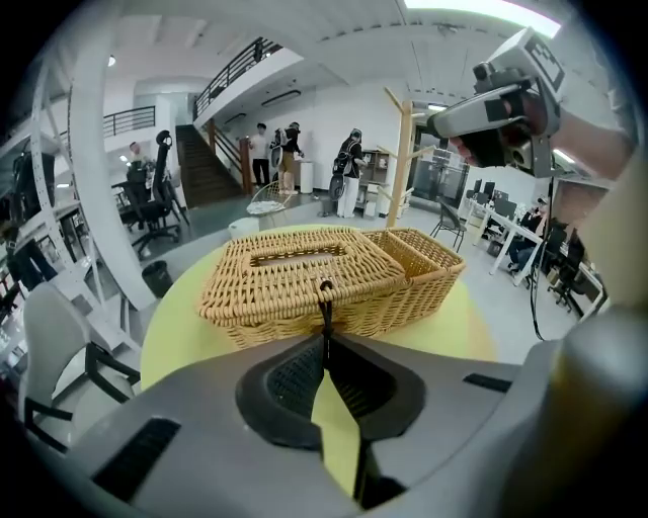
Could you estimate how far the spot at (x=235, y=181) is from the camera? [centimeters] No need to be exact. 319cm
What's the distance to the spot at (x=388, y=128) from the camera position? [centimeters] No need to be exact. 218cm
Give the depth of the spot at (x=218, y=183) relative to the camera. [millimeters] 2902mm
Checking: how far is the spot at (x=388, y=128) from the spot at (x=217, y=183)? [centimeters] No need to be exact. 377cm
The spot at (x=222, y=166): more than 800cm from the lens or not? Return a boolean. false
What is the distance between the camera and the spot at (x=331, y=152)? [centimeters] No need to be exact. 293cm
